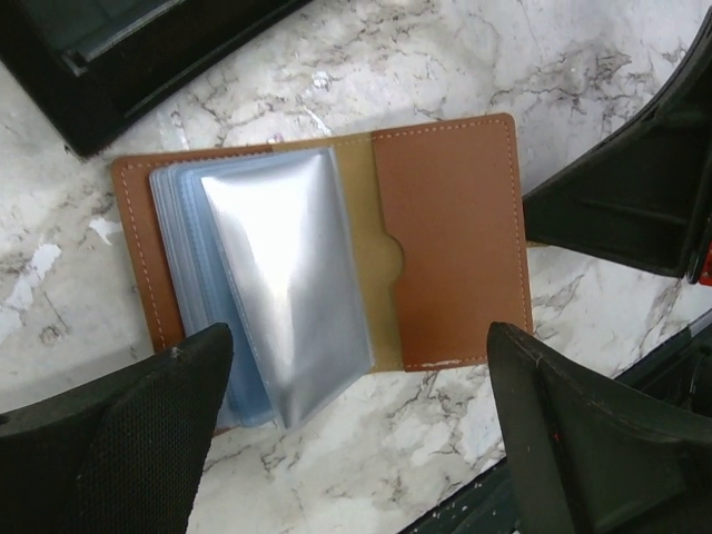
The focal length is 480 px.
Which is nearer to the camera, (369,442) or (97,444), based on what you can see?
(97,444)

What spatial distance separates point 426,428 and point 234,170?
157 mm

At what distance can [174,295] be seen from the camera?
6.69 inches

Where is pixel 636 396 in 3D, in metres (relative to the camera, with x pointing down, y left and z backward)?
(0.024, -0.052, -0.085)

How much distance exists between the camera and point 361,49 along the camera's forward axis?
209mm

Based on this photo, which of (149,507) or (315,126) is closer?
(149,507)

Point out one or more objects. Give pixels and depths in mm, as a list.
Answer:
- card holder (452, 233): 196 mm

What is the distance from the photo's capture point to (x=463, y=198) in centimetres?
19.4

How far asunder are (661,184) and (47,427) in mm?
214

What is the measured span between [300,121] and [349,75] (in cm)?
3.2

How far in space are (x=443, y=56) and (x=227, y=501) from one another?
219 mm

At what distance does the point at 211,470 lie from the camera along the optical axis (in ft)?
0.617

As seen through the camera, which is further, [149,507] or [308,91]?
[308,91]

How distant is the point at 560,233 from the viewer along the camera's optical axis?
8.65 inches

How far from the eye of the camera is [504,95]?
9.96 inches

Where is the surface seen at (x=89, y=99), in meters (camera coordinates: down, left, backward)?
(-0.042, 0.066, -0.123)

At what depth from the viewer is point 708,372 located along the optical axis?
1.137ft

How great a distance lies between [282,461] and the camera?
0.665ft
